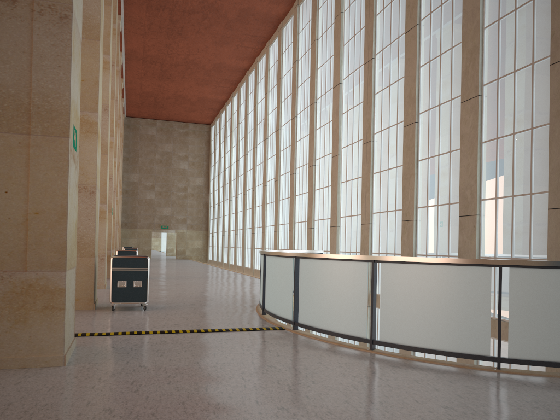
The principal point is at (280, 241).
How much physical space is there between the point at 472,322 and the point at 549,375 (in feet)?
4.33

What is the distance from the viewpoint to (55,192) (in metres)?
7.42

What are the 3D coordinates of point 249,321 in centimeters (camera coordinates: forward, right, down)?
(1223, -78, 201)

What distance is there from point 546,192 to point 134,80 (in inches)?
1649

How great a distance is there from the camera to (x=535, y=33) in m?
12.4

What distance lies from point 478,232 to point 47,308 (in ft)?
38.0

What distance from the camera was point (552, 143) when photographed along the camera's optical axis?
11.6 metres

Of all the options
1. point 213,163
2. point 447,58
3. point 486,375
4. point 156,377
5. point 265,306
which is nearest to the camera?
point 156,377

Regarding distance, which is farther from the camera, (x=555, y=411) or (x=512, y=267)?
(x=512, y=267)

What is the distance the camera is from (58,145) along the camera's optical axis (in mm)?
7440

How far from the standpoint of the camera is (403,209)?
1792 centimetres

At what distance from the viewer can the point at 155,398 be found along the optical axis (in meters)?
5.97

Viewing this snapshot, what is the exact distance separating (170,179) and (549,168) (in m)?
53.4

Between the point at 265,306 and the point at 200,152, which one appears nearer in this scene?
the point at 265,306

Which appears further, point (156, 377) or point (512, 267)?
point (512, 267)

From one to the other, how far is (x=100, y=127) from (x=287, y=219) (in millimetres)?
17855

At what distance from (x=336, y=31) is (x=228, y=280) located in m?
13.9

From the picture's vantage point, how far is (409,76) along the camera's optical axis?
17.7m

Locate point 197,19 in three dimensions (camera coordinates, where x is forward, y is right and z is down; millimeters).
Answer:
(33138, -5673, -15223)

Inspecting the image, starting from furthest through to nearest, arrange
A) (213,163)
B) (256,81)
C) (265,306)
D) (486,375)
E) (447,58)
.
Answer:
(213,163), (256,81), (447,58), (265,306), (486,375)

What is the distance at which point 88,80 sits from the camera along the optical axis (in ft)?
45.0

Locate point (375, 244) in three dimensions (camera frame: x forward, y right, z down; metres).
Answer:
(20.19, 3.98, 0.10)

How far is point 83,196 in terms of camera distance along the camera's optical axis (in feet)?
44.9
